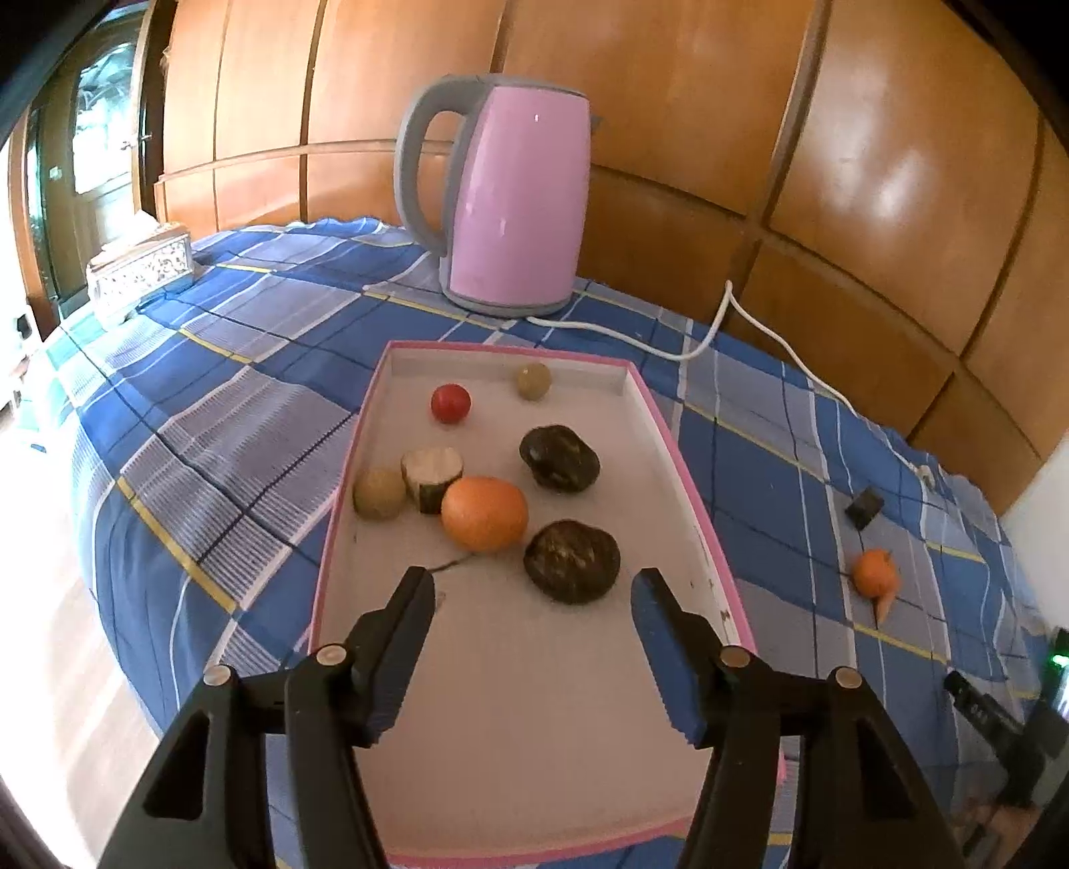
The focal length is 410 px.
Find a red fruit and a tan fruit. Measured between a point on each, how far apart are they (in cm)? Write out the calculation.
Red fruit: pixel (451, 402), depth ≈ 25.7 cm
Tan fruit: pixel (379, 493), depth ≈ 19.7 cm
Offset across the image ≈ 6.0 cm
Depth offset = 25.7 - 19.7 = 6.0 cm
Straight-line distance = √(offset across the image² + depth offset²) = √(6.0² + 6.0²) = 8.5 cm
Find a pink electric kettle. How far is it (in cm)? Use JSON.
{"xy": [507, 200], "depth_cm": 31.3}
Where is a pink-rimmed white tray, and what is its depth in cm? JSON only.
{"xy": [635, 446], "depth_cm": 28.2}
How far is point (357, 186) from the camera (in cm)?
54.7
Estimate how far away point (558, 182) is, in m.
0.308
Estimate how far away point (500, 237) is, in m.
0.338
